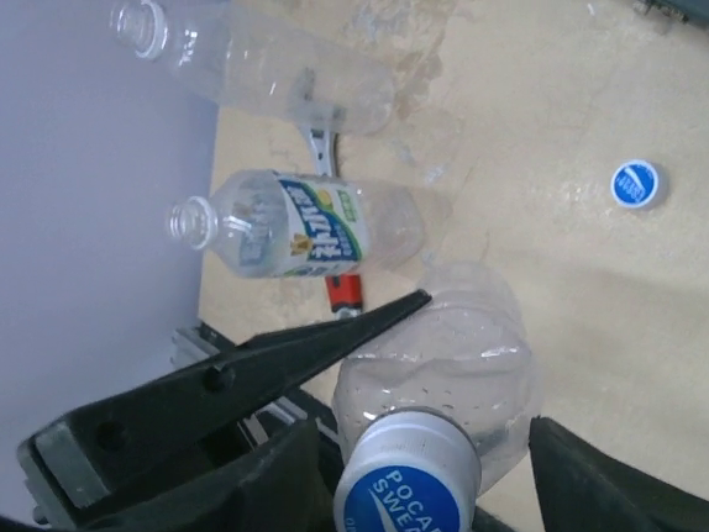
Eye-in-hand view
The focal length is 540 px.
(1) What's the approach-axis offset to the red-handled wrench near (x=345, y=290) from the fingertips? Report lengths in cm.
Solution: approx. 29.0cm
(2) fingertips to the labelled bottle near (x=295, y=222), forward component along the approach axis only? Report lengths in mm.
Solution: approx. 205mm
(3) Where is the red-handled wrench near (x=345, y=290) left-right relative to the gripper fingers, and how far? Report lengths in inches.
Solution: left by 2.9in
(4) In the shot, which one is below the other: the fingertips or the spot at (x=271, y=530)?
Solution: the spot at (x=271, y=530)
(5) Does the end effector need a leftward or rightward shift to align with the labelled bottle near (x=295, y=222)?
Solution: left
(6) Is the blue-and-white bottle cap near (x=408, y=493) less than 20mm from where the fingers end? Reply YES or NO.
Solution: NO
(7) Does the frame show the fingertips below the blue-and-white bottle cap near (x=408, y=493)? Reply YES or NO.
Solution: NO
